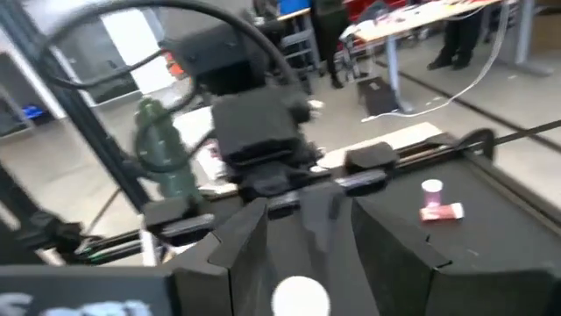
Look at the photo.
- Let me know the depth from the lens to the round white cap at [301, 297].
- Around 5.8 inches
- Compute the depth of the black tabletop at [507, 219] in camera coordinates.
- Around 18.8 inches
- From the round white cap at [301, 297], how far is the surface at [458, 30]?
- Around 140.5 inches
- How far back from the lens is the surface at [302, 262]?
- Around 20.9 inches
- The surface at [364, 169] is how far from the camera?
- Around 8.3 inches
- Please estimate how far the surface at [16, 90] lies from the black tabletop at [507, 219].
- Around 236.4 inches
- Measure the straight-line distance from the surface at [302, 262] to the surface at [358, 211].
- Around 18.3 inches
